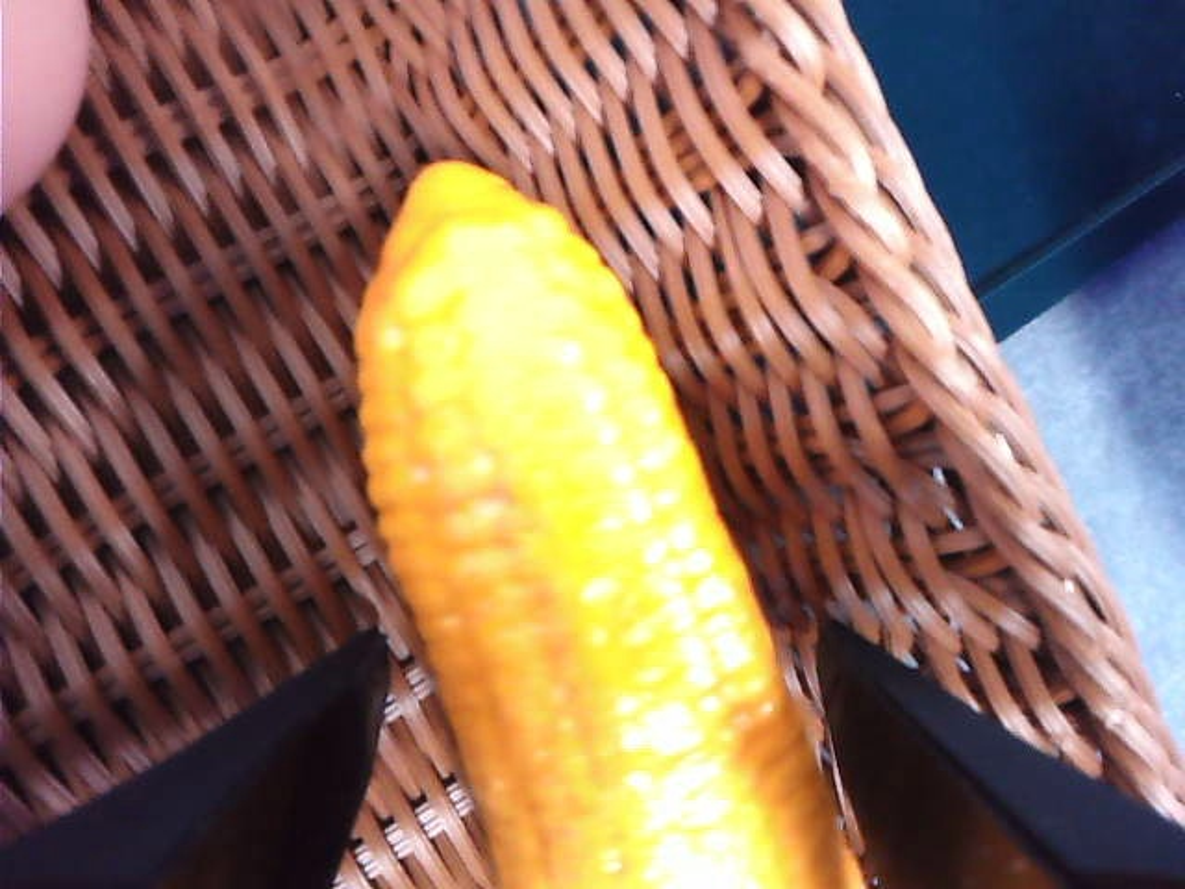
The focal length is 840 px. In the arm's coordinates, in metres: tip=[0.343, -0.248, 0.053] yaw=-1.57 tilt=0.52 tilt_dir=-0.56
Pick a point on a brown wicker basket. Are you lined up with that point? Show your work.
Brown wicker basket: at (834, 334)
Spot straight below the gripper: (613, 647)
Offset right in the picture ≈ 0.023 m
Offset up in the picture ≈ 0.043 m
Picture right, in the arm's axes = (cos(yaw), sin(yaw)) = (cos(-1.57), sin(-1.57)) = (0.001, -1.000)
Picture up, in the arm's axes = (-sin(yaw), cos(yaw)) = (1.000, 0.001)
Move = offset right × picture right + offset up × picture up = 0.023 × (0.001, -1.000) + 0.043 × (1.000, 0.001) = (0.043, -0.023) m
Target = tip + move = (0.343, -0.248) + (0.043, -0.023) = (0.386, -0.271) m
Length of the move = √(0.043² + (-0.023)²) = 0.049 m
Lined up (within 0.02 m)? 0.049 ≥ 0.02, so no
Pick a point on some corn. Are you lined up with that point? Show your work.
Corn: at (576, 593)
Spot straight below the gripper: (613, 647)
Offset right in the picture ≈ -0.012 m
Offset up in the picture ≈ 0.010 m
Picture right, in the arm's axes = (cos(yaw), sin(yaw)) = (cos(-1.57), sin(-1.57)) = (0.001, -1.000)
Picture up, in the arm's axes = (-sin(yaw), cos(yaw)) = (1.000, 0.001)
Move = offset right × picture right + offset up × picture up = -0.012 × (0.001, -1.000) + 0.010 × (1.000, 0.001) = (0.010, 0.012) m
Target = tip + move = (0.343, -0.248) + (0.010, 0.012) = (0.353, -0.236) m
Length of the move = √(0.010² + 0.012²) = 0.016 m
Lined up (within 0.02 m)? 0.016 < 0.02, so yes
